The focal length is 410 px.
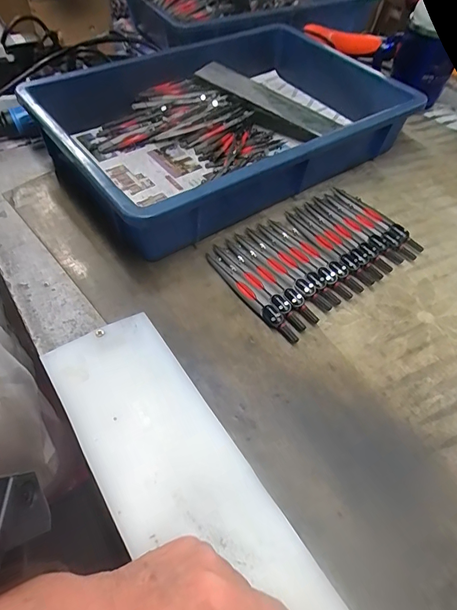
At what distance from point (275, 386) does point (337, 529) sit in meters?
0.110

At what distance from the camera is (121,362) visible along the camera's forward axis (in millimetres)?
332

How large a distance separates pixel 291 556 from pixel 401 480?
0.332ft

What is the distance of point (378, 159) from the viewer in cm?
56.1

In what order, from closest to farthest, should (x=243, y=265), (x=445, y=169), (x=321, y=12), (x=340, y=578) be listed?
(x=340, y=578)
(x=243, y=265)
(x=445, y=169)
(x=321, y=12)

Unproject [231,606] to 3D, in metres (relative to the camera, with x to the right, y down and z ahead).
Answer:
(0.001, 0.124, 0.172)

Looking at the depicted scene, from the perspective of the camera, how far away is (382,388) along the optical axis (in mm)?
350

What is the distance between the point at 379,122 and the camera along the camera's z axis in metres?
0.482

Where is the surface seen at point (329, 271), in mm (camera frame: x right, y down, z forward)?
(100, -34, 409)

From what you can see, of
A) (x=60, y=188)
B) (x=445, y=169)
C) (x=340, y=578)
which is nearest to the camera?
(x=340, y=578)

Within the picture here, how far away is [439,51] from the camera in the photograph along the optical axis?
23.16 inches

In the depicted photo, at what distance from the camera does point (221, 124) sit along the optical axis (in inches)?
21.53

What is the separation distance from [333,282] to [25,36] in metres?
0.587

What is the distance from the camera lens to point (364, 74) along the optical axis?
1.846ft

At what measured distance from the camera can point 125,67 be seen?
53.9 cm

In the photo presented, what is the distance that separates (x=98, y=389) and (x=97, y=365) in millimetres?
23

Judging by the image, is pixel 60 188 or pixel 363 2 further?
pixel 363 2

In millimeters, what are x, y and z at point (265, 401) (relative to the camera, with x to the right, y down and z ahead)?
(30, 78, 334)

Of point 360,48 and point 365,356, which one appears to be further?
point 360,48

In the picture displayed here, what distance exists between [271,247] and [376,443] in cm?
21.2

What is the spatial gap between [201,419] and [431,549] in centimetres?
17.7

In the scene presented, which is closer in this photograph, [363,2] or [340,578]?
[340,578]

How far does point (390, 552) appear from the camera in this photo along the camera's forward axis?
27.5cm
